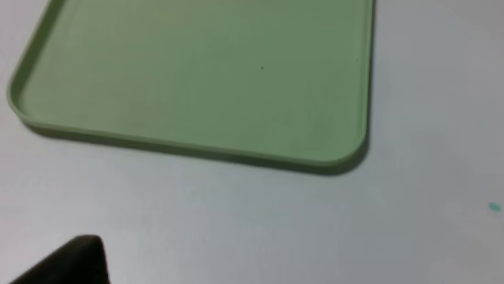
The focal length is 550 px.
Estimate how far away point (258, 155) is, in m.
0.389
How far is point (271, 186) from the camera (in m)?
0.385
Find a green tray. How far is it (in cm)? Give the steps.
Position in the image: (199, 31)
Opposite edges: (39, 22), (371, 40)
Apparent span = sqrt((371 - 39)^2 + (40 - 22)^2) = 332 px
Actual span: about 26.5 cm
Depth = focal length * actual span / apparent span = 550 * 26.5 / 332 = 43.9 cm
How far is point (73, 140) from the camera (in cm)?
39.3
